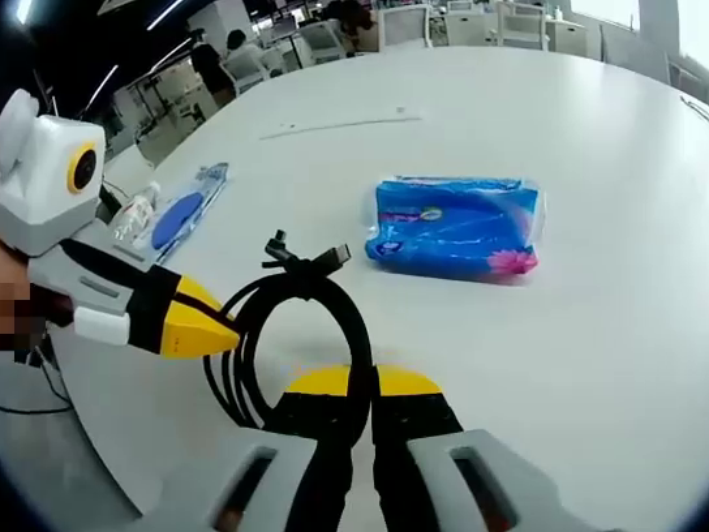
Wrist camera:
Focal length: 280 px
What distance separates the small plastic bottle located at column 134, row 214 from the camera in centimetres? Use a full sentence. Along the camera's viewing axis, the small plastic bottle located at column 134, row 214 is 34.9 centimetres out.
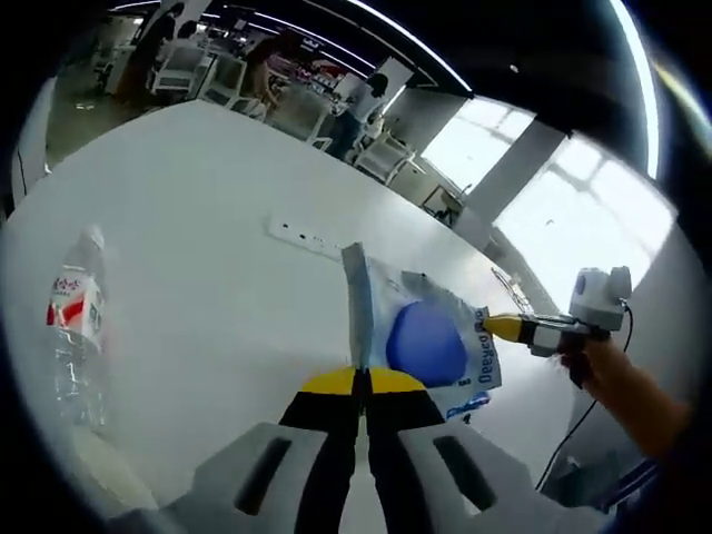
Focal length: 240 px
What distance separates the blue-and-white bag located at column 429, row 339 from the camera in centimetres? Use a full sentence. Along the camera's viewing axis, the blue-and-white bag located at column 429, row 339 is 17.5 centimetres out.
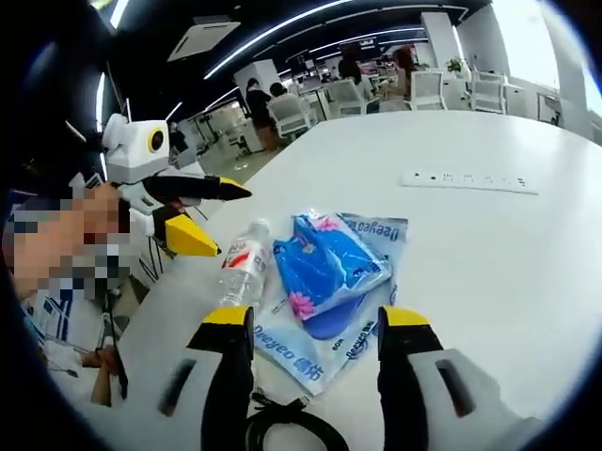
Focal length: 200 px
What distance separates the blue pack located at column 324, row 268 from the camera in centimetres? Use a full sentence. Along the camera's viewing axis, the blue pack located at column 324, row 268 is 20.1 centimetres out.
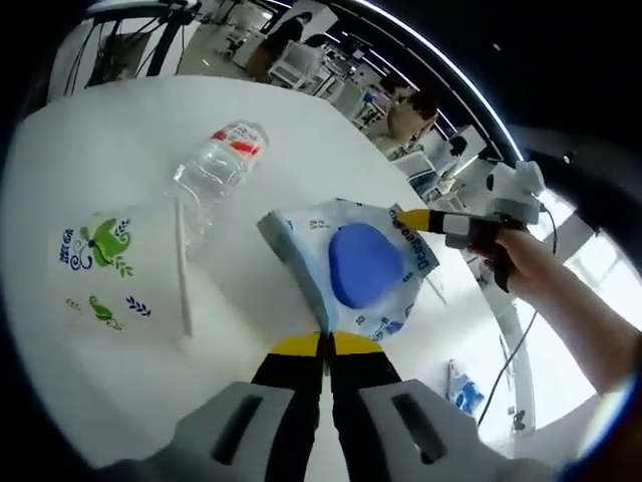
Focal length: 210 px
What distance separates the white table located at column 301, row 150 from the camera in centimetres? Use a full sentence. Along the camera's viewing axis, the white table located at column 301, row 150 is 34.6 centimetres out.
